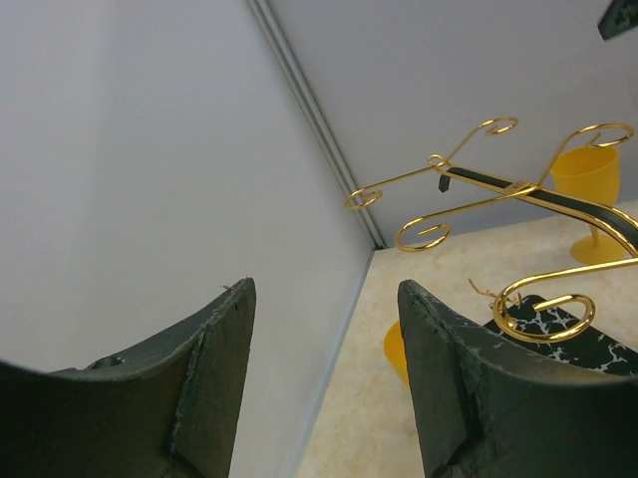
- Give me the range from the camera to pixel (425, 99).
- around 74.4 cm
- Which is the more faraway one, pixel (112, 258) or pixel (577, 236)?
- pixel (577, 236)
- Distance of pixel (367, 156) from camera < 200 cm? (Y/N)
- Y
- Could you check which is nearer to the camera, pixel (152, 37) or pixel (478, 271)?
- pixel (152, 37)
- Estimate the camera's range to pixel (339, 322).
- around 76.2 cm
